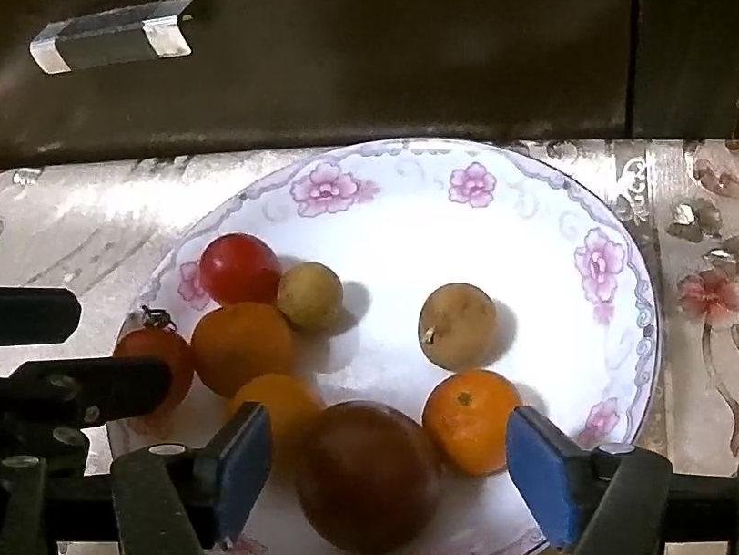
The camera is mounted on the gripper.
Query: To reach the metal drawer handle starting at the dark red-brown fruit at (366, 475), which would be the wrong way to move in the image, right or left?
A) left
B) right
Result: B
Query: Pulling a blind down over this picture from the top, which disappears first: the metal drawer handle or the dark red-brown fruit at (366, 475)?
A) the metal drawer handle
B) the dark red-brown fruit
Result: A
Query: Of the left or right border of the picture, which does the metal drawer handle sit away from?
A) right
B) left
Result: A
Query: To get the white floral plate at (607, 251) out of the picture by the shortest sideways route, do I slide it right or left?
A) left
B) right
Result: B
